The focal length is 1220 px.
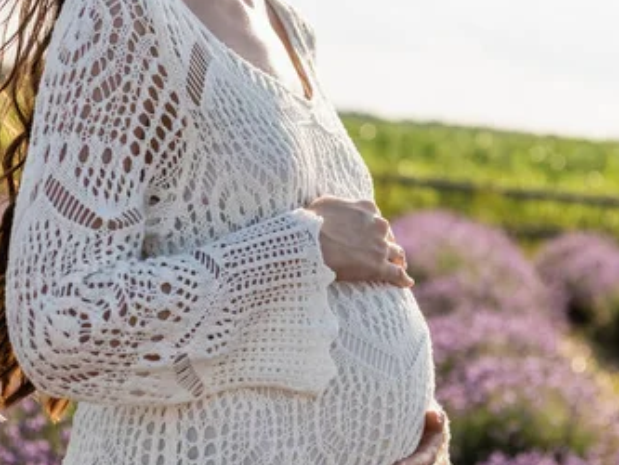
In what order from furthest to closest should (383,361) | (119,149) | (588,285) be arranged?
(588,285), (383,361), (119,149)

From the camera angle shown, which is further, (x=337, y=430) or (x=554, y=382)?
(x=554, y=382)

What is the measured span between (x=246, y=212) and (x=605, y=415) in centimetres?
402

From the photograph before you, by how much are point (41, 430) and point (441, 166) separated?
19870mm

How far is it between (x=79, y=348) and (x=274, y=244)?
0.28 meters

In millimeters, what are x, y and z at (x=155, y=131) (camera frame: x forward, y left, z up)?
(1544, 193, 127)

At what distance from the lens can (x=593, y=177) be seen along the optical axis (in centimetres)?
2312

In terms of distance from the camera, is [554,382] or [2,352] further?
[554,382]

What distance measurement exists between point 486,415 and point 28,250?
390 centimetres

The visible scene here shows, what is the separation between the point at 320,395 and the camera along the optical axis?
1.67 m

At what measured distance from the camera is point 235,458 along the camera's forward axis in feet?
5.14

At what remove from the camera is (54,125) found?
5.04 ft

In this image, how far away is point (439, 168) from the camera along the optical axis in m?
23.5

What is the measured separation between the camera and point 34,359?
1.57 meters

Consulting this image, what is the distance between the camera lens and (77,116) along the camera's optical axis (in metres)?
1.52

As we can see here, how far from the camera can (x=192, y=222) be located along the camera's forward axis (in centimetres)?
161

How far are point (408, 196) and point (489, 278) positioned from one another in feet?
21.8

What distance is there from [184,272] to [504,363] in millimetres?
4435

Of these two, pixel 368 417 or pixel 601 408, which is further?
pixel 601 408

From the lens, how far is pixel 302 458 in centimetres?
163

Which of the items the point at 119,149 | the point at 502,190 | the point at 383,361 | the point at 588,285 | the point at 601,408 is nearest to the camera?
the point at 119,149

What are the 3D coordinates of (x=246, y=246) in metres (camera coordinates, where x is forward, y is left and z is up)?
(1.58, 0.08, -0.02)

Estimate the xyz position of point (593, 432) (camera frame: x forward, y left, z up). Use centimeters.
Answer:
(521, -122, -86)
